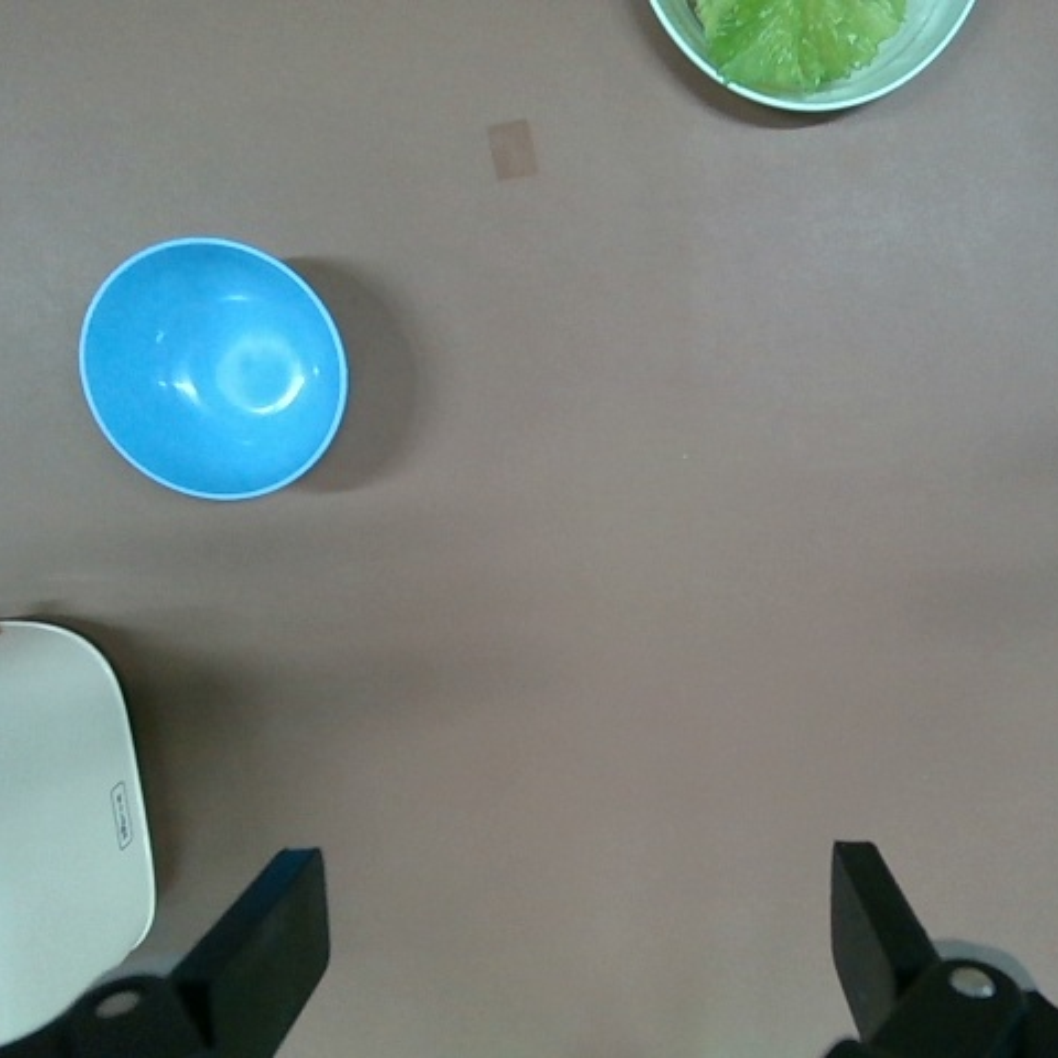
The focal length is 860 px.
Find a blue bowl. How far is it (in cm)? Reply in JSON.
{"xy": [212, 351], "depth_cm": 48.1}
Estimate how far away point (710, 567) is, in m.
0.543
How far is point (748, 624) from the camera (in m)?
0.553
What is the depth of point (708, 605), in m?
0.548
